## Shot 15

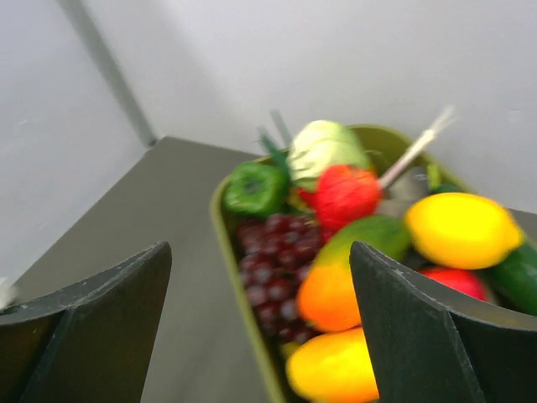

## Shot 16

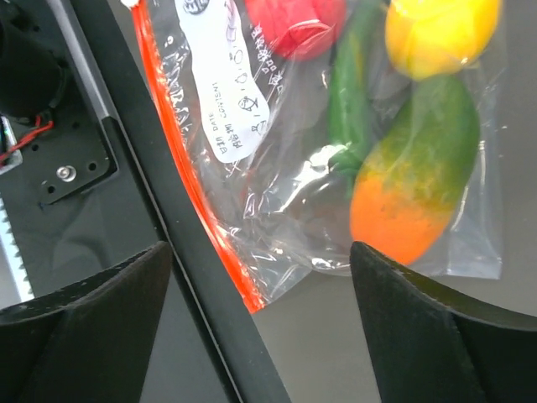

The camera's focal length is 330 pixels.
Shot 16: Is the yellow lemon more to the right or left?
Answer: right
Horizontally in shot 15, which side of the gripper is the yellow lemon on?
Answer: right
